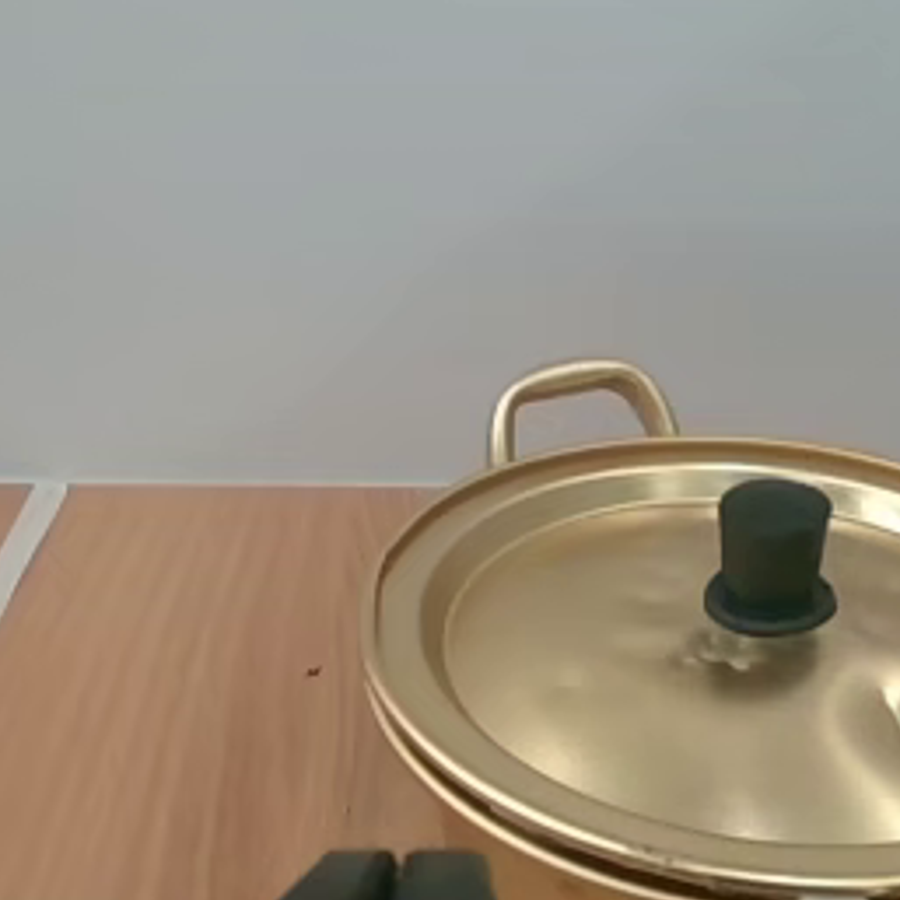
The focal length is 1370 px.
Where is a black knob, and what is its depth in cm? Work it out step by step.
Pixel: (772, 590)
Opposite edges: (770, 478), (770, 635)
Size in pixels = 635 - 478 = 157 px
True size ≈ 3.3 cm
Depth = focal length · true size / size in pixels = 1370 · 3.3 / 157 = 28.8 cm
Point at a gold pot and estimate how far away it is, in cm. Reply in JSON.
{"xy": [793, 730], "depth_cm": 25.7}
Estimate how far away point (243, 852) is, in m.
0.33
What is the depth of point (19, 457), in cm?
48.7
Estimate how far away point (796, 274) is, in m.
0.46
